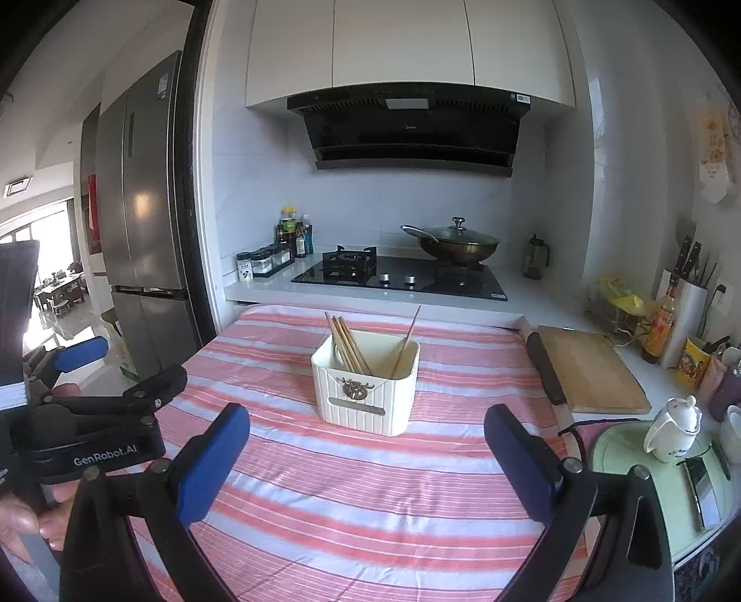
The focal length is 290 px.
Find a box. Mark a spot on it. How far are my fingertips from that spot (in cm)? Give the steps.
Where the fingertips would meet: pixel (368, 398), depth ≈ 12.9 cm
Box: pixel (371, 404), depth ≈ 43.3 cm
Ahead = object depth - fingertip depth = 43.3 - 12.9 = 30.4 cm
Right of the fingertips ≈ 0.8 cm
Down from the fingertips ≈ 9.6 cm
Straight-line distance = √(ahead² + right² + down²) = √(30.4² + 0.8² + 9.6²) = 31.9 cm
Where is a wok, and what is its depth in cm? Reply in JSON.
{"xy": [454, 243], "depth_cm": 90.2}
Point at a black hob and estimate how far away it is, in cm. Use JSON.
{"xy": [341, 268], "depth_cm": 111.6}
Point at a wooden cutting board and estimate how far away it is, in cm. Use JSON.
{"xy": [595, 379], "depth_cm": 42.9}
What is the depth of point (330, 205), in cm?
133.7
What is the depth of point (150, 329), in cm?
115.7
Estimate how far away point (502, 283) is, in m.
1.007
